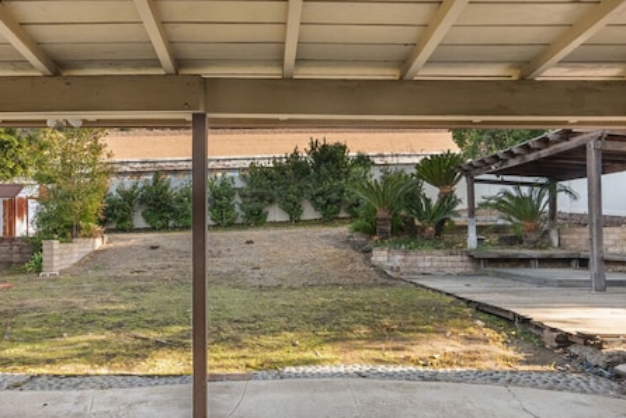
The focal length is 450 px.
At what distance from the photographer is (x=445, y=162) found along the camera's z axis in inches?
432

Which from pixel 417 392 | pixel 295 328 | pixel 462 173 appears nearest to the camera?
pixel 417 392

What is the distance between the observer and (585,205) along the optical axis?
1230 cm

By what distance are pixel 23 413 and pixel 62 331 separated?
2.47 meters

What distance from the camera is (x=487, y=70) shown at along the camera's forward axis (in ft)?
8.45

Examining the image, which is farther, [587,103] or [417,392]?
[417,392]

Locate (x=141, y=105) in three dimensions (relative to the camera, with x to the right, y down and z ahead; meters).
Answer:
(-0.89, -0.53, 2.29)

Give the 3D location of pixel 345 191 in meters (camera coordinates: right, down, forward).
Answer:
(0.96, -0.52, 14.30)

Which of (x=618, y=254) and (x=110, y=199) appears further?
(x=110, y=199)

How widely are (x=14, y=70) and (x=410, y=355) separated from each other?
3.82 meters

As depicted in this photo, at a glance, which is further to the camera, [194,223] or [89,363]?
[89,363]

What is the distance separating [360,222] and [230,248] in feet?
10.8

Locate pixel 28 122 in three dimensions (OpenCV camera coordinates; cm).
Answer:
(-167, -51, 251)

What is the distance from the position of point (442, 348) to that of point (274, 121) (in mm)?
3083

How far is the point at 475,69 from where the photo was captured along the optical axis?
2548mm

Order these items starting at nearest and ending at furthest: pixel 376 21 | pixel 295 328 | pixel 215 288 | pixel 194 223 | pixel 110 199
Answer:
pixel 376 21
pixel 194 223
pixel 295 328
pixel 215 288
pixel 110 199

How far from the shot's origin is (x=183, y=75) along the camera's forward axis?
2.34 meters

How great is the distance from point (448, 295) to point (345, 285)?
196cm

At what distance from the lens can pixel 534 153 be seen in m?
8.71

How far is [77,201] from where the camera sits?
10360 millimetres

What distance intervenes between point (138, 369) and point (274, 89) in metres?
2.68

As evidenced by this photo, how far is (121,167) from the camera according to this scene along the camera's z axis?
630 inches

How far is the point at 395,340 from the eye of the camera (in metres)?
4.85
